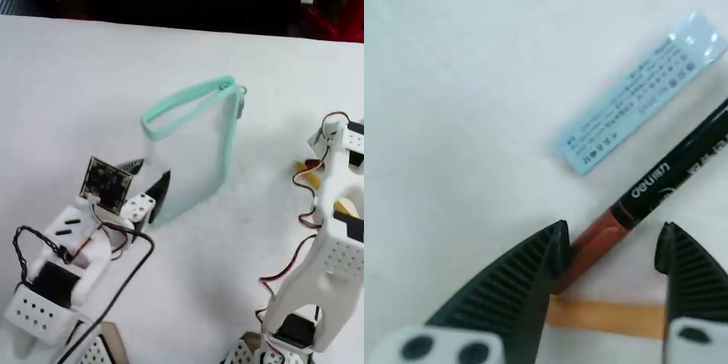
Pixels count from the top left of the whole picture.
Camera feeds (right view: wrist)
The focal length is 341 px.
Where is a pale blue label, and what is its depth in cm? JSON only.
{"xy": [644, 91], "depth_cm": 12.4}
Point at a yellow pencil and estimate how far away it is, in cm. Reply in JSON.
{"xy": [647, 318], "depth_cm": 13.8}
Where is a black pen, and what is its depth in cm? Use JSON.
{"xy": [700, 144], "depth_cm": 10.2}
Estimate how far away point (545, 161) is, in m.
0.145
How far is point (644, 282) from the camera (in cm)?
13.9
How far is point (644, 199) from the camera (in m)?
0.111
